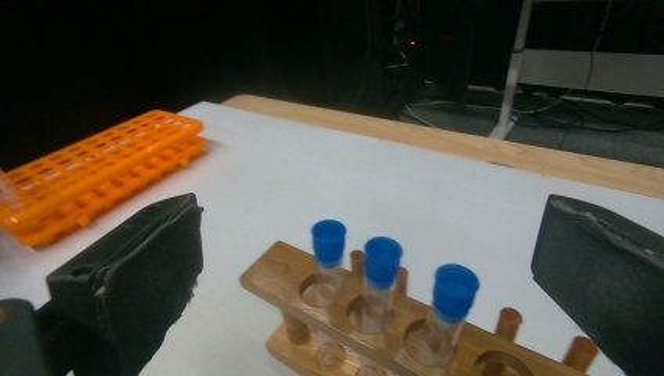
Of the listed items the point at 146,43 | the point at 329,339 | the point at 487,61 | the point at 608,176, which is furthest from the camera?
the point at 487,61

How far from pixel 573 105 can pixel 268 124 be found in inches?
73.30

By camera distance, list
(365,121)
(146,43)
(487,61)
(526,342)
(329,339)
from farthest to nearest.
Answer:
(487,61) → (146,43) → (365,121) → (526,342) → (329,339)

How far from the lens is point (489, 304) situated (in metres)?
0.253

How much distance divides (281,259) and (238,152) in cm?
32.1

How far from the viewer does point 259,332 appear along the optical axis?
25.6cm

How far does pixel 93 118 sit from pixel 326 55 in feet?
3.243

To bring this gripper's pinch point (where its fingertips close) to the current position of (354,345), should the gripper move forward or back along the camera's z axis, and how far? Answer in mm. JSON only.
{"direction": "forward", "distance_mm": 44}

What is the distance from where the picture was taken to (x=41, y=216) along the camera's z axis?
13.48 inches

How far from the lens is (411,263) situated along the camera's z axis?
29.2 cm

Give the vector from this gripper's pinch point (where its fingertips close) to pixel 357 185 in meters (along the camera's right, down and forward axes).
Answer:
(0.022, -0.012, 0.279)

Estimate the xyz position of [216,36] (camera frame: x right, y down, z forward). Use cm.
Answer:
(-48.1, -64.3, 142.8)

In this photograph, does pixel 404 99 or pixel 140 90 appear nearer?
pixel 140 90

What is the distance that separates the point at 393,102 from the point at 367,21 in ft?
1.731

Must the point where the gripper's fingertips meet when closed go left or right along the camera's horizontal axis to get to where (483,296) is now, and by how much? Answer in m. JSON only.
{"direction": "right", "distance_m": 0.108}

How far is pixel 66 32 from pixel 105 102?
0.700 ft

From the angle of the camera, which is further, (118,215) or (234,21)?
(234,21)

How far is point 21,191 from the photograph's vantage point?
0.367 metres

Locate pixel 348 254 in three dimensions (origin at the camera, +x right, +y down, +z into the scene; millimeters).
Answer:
(16, 59, 309)

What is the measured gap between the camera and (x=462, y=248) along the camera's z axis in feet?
0.983

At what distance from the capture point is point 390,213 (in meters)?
0.347

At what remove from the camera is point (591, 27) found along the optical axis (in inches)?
56.88

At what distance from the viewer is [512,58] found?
4.733 feet

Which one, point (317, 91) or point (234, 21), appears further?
point (317, 91)

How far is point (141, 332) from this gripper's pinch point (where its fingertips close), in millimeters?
69

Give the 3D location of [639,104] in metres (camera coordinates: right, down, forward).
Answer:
(1.505, -0.414, 1.645)

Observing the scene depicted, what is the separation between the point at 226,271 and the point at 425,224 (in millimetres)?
192
